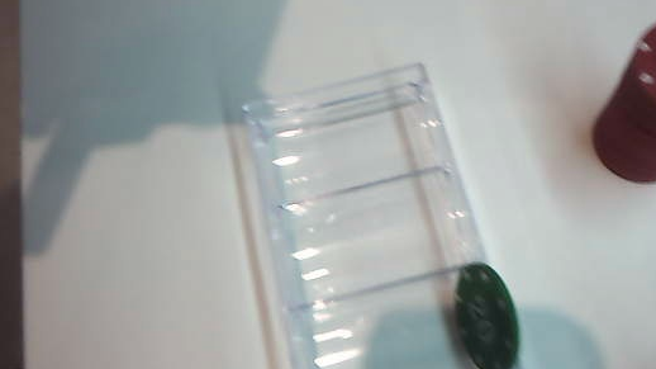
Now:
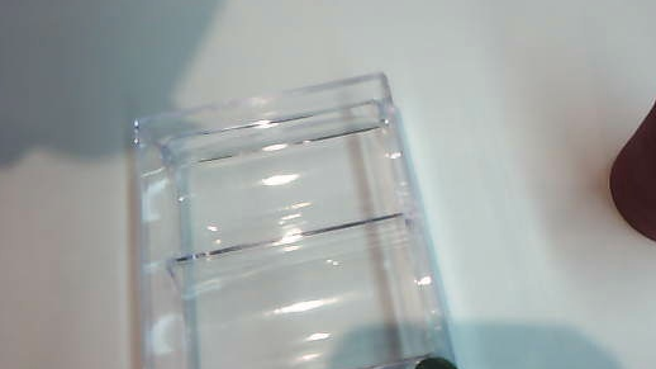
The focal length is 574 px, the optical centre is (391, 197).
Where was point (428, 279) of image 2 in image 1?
[462, 213]
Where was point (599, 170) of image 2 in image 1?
[583, 126]
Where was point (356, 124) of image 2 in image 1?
[399, 101]
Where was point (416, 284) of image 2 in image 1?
[453, 217]
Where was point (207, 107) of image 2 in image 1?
[284, 92]
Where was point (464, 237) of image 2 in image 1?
[485, 181]
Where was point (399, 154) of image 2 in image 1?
[435, 123]
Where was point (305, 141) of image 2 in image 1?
[361, 116]
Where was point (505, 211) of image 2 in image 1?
[515, 161]
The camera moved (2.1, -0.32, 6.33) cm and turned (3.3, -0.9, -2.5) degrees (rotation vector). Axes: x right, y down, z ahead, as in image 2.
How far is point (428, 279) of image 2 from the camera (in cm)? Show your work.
In image 1: (462, 213)
Lens distortion: small
Without the rotation = (462, 213) rotated by (-3.3, 0.9, 2.5) degrees = (470, 250)
Shift in x = 470 - 428 = 42 px
Pixels from centre = 470 - 391 = 79 px
Depth = (focal length * move right - pixels from centre * move ahead) / shift = (574 * 2.1 - 79 * 6.33) / 42 = (1205.4 - 500.07) / 42 = 705.33 / 42 = 16.8 cm
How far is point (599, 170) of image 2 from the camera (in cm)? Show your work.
In image 1: (583, 126)
Lens distortion: small
Without the rotation = (583, 126) rotated by (-3.3, 0.9, 2.5) degrees = (594, 168)
Shift in x = 594 - 599 = -5 px, too small to triangulate
Estimated depth ≈ 18.4 cm
